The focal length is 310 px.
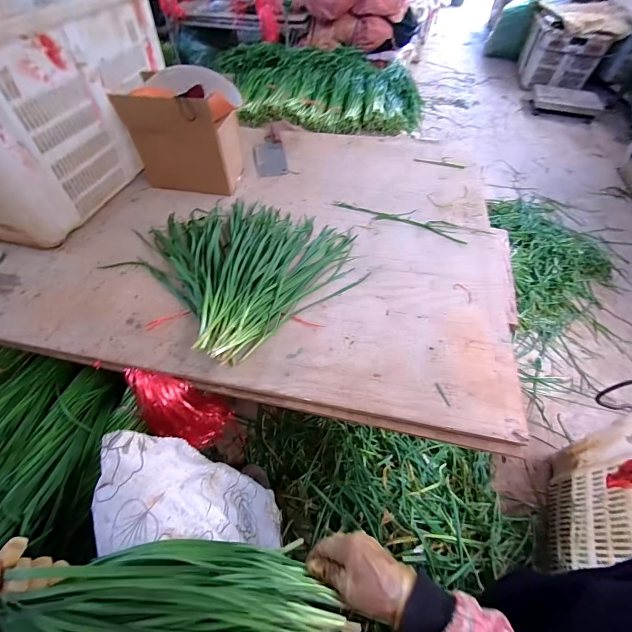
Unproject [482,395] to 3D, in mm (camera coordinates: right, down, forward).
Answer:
(261, 125, 490)

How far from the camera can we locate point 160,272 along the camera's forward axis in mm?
644

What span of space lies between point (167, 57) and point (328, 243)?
2084 millimetres

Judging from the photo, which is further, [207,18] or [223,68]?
[207,18]

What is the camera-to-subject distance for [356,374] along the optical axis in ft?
1.680

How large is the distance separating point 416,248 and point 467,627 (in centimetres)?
59.7

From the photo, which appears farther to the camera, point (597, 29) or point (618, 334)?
point (597, 29)

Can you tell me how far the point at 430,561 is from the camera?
1.768 feet

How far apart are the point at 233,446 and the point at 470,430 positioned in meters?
0.583

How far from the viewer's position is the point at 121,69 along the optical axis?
0.720 metres

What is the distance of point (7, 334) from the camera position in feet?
1.819

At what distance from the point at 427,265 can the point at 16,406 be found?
79.9 cm

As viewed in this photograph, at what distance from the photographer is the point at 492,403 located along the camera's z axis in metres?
0.482

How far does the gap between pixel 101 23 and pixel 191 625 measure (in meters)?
0.984

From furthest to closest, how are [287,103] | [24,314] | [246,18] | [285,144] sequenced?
1. [246,18]
2. [287,103]
3. [285,144]
4. [24,314]

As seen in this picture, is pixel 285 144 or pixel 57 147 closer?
pixel 57 147

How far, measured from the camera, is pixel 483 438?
0.462 meters

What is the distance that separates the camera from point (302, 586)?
33.6 cm

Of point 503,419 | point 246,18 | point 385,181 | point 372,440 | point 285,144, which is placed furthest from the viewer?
point 246,18

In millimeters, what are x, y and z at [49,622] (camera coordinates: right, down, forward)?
(-225, 258, 263)

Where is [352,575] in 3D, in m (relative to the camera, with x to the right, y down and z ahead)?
(0.039, 0.277, 0.334)

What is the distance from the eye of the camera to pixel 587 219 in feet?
4.483

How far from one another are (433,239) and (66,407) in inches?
30.96
